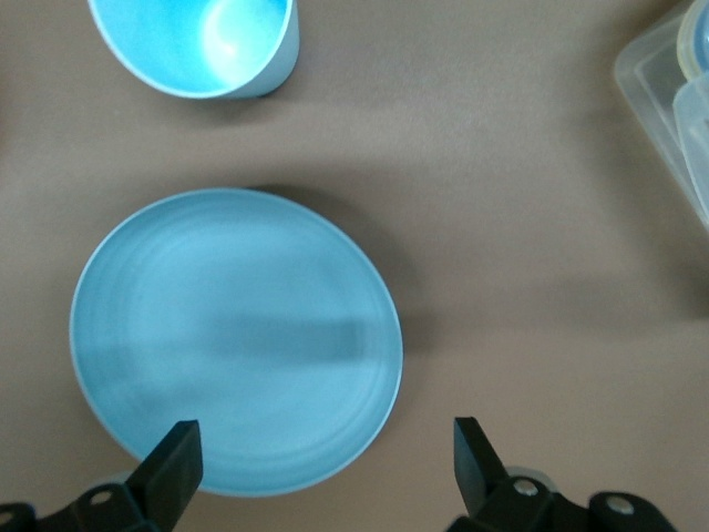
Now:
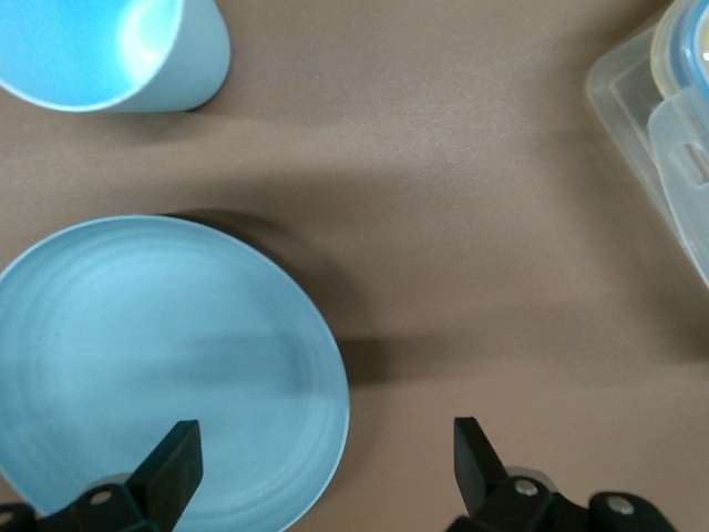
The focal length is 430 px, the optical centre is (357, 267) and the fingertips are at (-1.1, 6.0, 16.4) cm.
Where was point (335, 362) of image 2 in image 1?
[388, 327]
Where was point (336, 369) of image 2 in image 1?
[389, 333]
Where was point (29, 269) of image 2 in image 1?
[120, 240]
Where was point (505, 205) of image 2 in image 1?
[539, 178]
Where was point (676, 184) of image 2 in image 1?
[697, 157]
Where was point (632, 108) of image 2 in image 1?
[655, 89]
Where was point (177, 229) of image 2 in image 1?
[254, 202]
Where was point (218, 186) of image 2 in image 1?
[286, 164]
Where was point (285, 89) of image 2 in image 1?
[345, 76]
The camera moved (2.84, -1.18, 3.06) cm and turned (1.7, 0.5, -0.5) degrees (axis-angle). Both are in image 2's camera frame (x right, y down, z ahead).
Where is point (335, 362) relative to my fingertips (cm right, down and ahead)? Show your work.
Match in image 1: (388, 327)
Lens distortion: small
Without the rotation = (388, 327) rotated by (-1.7, -0.5, 0.5) degrees = (384, 340)
Shift in x = 384 - 335 = 49 px
Pixels from centre = 384 - 357 = 27 px
Depth = (focal length · move right - pixels from centre · move ahead) / shift = (430 · 2.84 - 27 · 3.06) / 49 = (1221.2 - 82.62) / 49 = 1138.58 / 49 = 23.2 cm
Right of the camera = (x - centre x) · depth / focal length = (335 - 357) · 23.2 / 430 = -1.2 cm
Down from the camera = (y - centre y) · depth / focal length = (362 - 267) · 23.2 / 430 = 5.1 cm
Offset = (right, down, depth) - fingertips = (-1.2, 5.1, 23.2) - (-1.1, 6.0, 16.4) = (-0.1, -0.9, 6.8) cm
Would the fingertips close on that exact spot? no
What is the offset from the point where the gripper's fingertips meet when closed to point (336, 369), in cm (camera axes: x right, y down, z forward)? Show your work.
Match in image 1: (389, 333)
Lens distortion: small
Without the rotation = (389, 333) rotated by (-1.7, -0.5, 0.5) degrees = (385, 346)
Shift in x = 385 - 336 = 49 px
Pixels from centre = 385 - 357 = 28 px
Depth = (focal length · move right - pixels from centre · move ahead) / shift = (430 · 2.84 - 28 · 3.06) / 49 = (1221.2 - 85.68) / 49 = 1135.52 / 49 = 23.2 cm
Right of the camera = (x - centre x) · depth / focal length = (336 - 357) · 23.2 / 430 = -1.1 cm
Down from the camera = (y - centre y) · depth / focal length = (369 - 267) · 23.2 / 430 = 5.5 cm
Offset = (right, down, depth) - fingertips = (-1.1, 5.5, 23.2) - (-1.1, 6.0, 16.4) = (0.0, -0.5, 6.8) cm
Would the fingertips close on that exact spot? no
